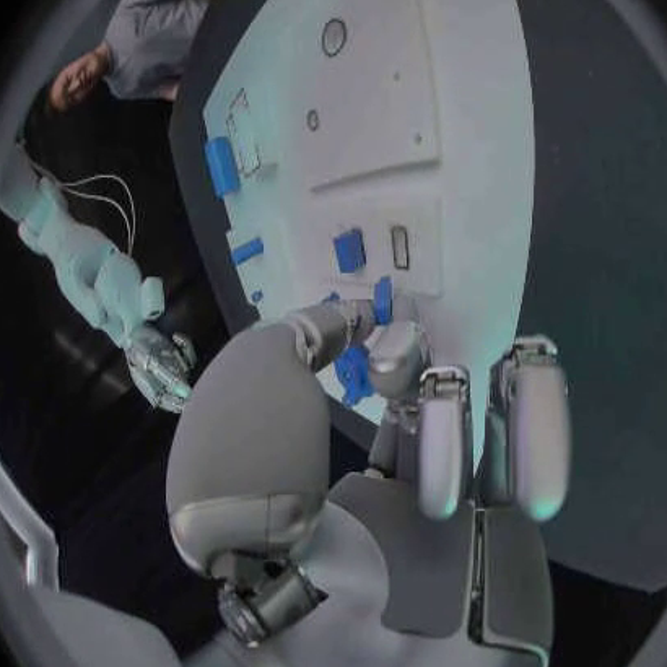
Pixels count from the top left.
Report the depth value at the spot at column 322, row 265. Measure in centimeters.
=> The depth is 20.9cm.
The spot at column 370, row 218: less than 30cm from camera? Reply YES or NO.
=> YES
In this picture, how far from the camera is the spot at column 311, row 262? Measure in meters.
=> 0.221m from the camera.
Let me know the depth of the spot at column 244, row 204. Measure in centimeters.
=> Approximately 27.1cm.
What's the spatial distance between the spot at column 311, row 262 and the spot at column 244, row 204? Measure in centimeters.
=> The distance is about 13.9cm.
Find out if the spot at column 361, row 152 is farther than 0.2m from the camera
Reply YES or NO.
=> NO
